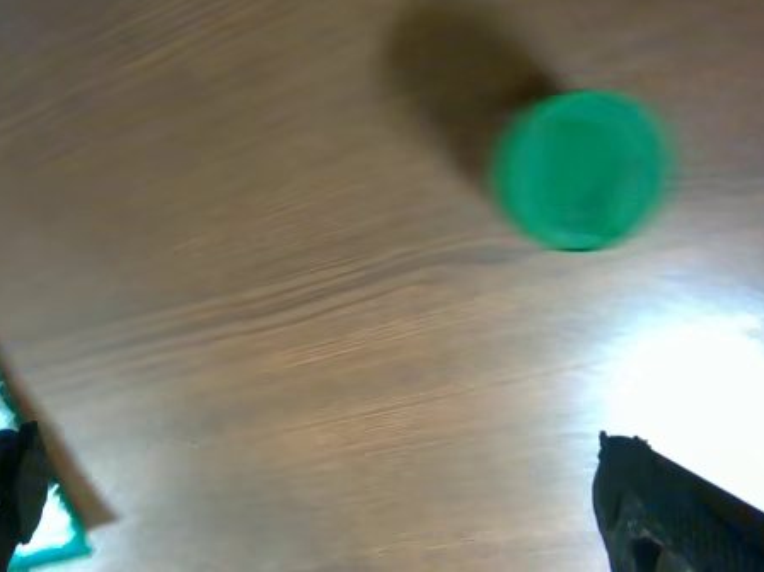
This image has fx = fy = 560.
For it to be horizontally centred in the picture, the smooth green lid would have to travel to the left.
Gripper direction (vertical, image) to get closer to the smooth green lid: up.
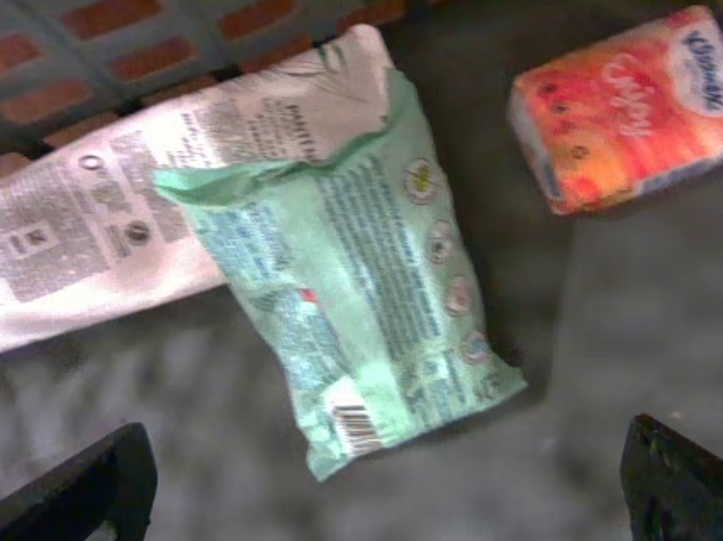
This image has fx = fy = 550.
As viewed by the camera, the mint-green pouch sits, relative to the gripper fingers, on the left.
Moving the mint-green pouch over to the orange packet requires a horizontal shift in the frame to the right.
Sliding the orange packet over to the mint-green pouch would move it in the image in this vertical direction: down.
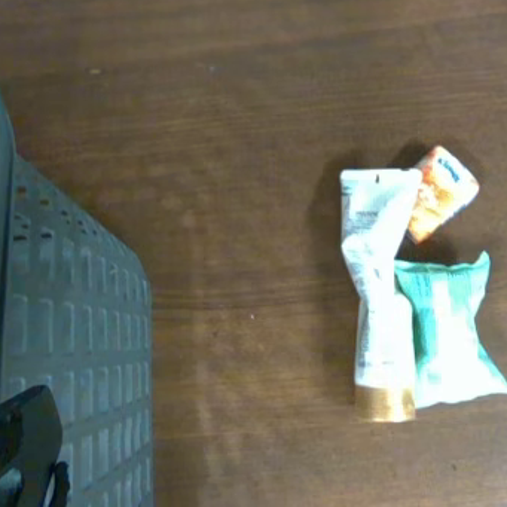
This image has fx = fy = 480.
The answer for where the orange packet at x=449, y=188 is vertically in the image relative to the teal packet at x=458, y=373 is up.
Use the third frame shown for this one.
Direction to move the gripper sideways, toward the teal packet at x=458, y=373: right.
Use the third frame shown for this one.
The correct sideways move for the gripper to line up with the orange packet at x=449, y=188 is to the right.
